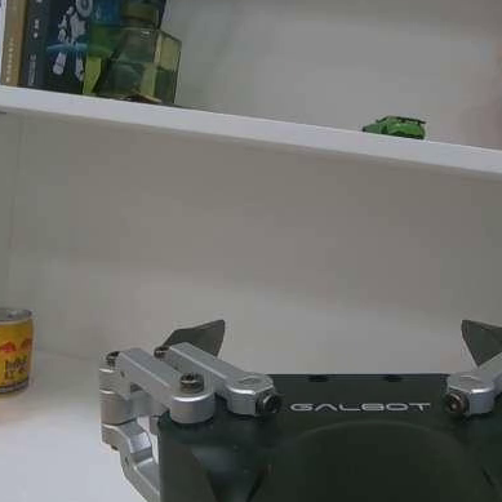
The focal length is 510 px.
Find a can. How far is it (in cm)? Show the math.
Location: (8, 325)
Edge pixels: (4, 394), (10, 309)
Apparent size = √((10 − 4)² + (394 − 309)²) = 85 px
Real size ≈ 9.5 cm
Distance from the camera = focal length × real size / apparent size = 510 × 9.5 / 85 = 57.0 cm
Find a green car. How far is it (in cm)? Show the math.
Location: (403, 129)
Edge pixels: (372, 123), (424, 129)
Apparent size = √((424 − 372)² + (129 − 123)²) = 52 px
Real size ≈ 4.9 cm
Distance from the camera = focal length × real size / apparent size = 510 × 4.9 / 52 = 48.1 cm
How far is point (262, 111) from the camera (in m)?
0.657
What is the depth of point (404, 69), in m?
0.630
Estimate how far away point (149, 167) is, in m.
0.681
